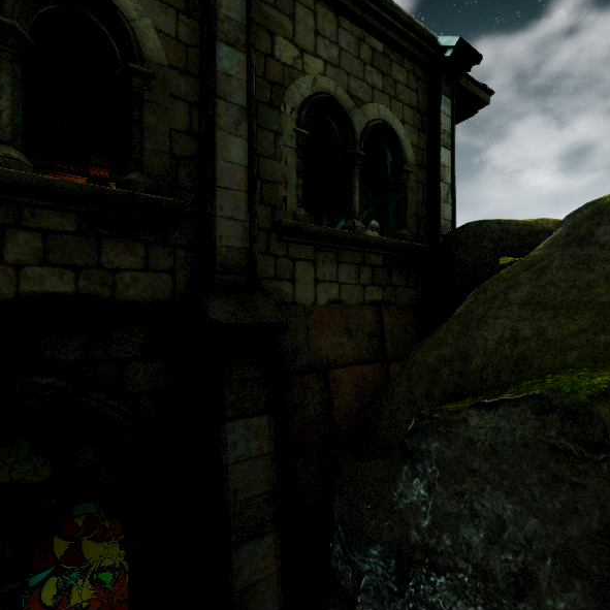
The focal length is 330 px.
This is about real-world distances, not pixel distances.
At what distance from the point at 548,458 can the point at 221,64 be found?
446 centimetres

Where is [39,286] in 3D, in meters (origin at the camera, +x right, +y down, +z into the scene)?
(-2.16, -0.15, 2.63)

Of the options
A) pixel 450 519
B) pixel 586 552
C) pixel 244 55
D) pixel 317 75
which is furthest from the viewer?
pixel 317 75

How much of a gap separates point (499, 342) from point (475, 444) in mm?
1122

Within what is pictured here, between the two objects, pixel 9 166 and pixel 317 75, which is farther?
pixel 317 75

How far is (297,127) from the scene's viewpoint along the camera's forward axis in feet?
13.6

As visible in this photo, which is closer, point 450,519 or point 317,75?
point 450,519

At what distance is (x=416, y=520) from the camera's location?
2854 mm

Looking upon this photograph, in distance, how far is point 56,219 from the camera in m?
2.71

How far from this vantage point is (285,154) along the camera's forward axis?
13.2 feet

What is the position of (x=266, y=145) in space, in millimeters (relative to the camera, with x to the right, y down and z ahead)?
(-451, -1868, 3884)

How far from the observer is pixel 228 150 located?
3.45 metres

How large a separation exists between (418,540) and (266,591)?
4.92 ft

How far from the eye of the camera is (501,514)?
7.78 ft

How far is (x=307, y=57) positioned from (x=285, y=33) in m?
0.36

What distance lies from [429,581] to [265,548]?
144 centimetres

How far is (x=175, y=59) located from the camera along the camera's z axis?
3.29 meters

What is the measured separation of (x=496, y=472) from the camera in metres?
2.44

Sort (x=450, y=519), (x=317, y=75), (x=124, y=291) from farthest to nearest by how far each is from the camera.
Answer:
1. (x=317, y=75)
2. (x=124, y=291)
3. (x=450, y=519)

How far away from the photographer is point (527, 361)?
295 centimetres

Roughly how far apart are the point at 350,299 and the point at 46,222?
135 inches

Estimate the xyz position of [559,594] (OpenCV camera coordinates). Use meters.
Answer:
(1.57, 1.78, 2.05)

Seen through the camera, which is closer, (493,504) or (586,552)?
(586,552)
